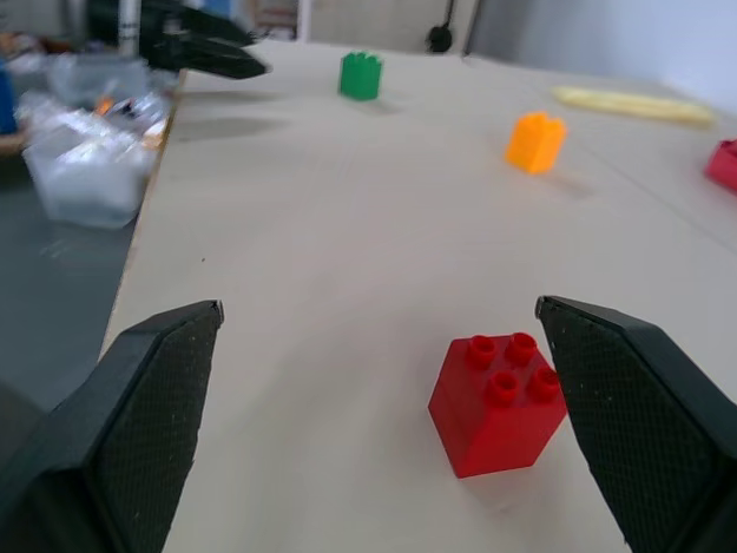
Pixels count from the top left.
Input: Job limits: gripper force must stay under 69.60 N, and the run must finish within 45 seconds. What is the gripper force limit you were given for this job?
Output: The gripper force must stay under 69.60 N.
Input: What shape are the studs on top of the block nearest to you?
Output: They are round, like short cylinders.
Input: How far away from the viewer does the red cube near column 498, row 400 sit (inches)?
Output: 5.6
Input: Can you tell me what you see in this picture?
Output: I see a pale tabletop with a few colourful toy bricks spread across it, a long yellowish object further back, and two black gripper fingers in the foreground.
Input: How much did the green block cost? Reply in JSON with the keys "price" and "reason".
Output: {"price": null, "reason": "I can't tell what it cost from a photo."}
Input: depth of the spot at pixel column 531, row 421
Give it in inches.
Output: 5.8
